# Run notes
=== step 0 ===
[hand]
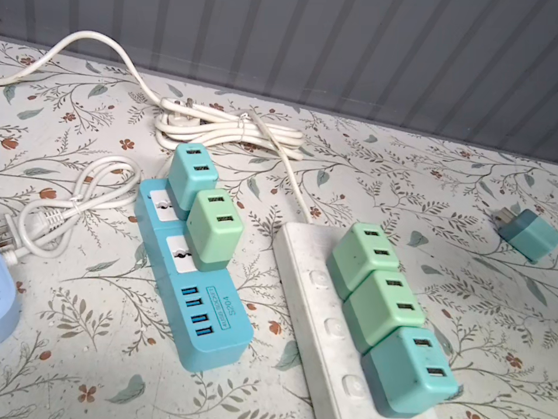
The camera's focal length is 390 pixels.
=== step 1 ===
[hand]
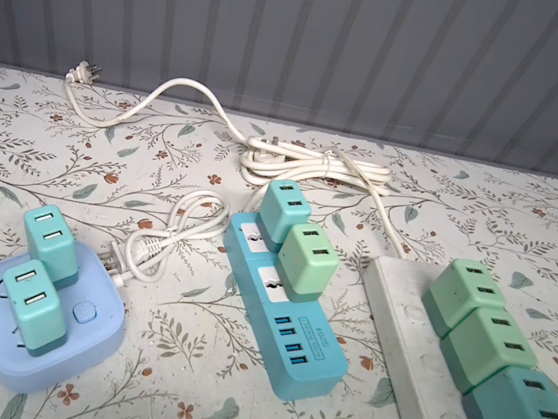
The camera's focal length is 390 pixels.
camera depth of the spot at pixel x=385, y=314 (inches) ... 14
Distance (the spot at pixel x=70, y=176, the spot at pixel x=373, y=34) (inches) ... 16
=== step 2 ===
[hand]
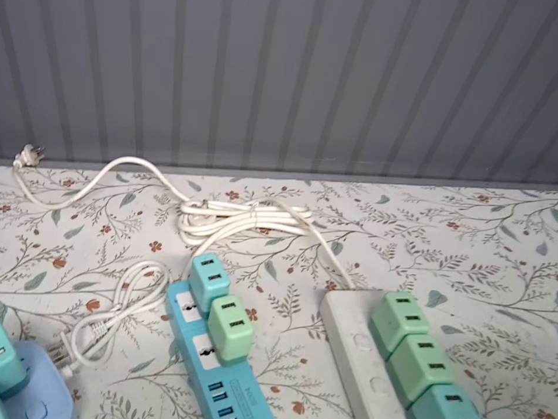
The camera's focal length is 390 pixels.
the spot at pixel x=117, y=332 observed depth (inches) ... 15
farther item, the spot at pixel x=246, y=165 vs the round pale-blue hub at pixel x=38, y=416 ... spot at pixel x=246, y=165
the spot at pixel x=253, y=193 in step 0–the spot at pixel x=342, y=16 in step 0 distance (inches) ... 11
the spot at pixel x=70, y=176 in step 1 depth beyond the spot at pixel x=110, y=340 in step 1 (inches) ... 5
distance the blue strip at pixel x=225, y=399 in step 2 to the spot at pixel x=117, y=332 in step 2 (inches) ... 5
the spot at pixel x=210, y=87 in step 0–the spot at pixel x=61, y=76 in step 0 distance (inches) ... 8
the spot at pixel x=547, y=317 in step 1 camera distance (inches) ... 18
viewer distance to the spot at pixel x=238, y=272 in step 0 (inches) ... 14
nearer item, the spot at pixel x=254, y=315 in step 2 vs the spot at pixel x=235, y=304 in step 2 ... spot at pixel x=235, y=304 in step 2
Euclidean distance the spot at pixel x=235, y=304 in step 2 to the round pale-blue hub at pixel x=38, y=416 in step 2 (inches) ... 7
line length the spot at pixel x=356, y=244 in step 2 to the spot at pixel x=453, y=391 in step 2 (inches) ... 9
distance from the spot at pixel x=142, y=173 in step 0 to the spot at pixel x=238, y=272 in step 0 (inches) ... 5
